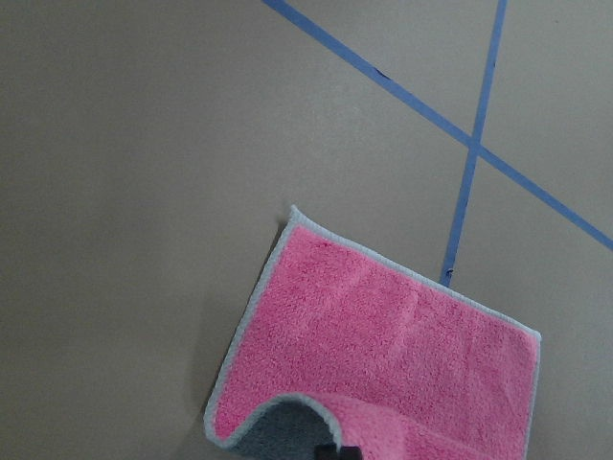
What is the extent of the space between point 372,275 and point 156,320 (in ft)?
0.431

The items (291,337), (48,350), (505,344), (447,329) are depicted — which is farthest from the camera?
(505,344)

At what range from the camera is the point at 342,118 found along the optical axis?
29.3cm

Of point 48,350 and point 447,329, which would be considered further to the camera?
point 447,329

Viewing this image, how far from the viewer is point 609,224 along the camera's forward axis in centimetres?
42.7

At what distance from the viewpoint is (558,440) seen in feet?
1.147

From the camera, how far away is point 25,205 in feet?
0.665

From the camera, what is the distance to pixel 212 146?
0.249 m

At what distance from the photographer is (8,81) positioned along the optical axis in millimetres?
207

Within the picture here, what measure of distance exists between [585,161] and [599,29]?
0.162 metres

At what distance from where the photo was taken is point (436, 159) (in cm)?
32.8

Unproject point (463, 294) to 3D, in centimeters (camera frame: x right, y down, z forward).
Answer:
(11.3, 4.5, 32.1)

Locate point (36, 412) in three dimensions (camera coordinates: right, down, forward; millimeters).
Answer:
(-118, 79, 193)

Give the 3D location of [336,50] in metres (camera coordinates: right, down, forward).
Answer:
(0.020, -0.122, 0.299)

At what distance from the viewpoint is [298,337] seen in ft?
0.825

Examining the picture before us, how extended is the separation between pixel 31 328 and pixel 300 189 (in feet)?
0.510

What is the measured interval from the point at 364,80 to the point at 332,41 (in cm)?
3.3

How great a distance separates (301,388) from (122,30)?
8.54 inches

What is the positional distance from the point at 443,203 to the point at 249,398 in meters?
0.193

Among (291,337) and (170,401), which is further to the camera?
(291,337)

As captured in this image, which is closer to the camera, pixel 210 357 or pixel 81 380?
pixel 81 380

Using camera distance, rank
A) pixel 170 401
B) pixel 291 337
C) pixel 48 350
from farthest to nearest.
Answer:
pixel 291 337 > pixel 170 401 > pixel 48 350

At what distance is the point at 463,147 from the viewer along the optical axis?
344 millimetres
